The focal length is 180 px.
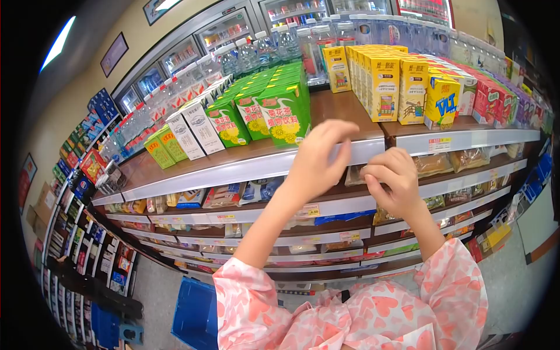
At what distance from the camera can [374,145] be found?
284 mm

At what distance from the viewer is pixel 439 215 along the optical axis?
51.6 cm

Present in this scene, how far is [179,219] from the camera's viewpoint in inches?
22.07

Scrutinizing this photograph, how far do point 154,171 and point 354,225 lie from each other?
95.6 centimetres

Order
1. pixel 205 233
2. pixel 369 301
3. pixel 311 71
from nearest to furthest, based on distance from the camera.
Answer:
pixel 369 301
pixel 311 71
pixel 205 233

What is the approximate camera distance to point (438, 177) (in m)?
0.368

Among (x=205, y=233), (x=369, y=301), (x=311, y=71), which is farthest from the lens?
(x=205, y=233)

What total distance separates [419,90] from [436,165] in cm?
24.2

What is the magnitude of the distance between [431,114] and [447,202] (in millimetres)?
449

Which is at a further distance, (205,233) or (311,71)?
(205,233)

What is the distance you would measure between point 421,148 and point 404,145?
4.3 centimetres

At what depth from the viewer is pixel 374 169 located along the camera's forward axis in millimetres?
225

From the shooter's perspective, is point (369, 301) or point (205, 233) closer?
point (369, 301)

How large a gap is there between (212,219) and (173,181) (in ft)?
0.590

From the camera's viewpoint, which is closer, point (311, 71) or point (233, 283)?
point (233, 283)

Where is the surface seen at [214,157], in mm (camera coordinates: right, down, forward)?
(-195, -58, 405)

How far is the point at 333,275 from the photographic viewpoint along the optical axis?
120.1 centimetres

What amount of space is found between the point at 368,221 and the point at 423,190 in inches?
9.05

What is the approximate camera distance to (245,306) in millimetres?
225

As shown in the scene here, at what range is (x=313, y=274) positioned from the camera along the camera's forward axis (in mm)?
1177

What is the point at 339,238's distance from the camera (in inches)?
23.45

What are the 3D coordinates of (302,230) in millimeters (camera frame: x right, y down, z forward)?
(32, 175, 611)

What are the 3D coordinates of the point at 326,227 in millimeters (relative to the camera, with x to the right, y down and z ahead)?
(111, 161, 591)
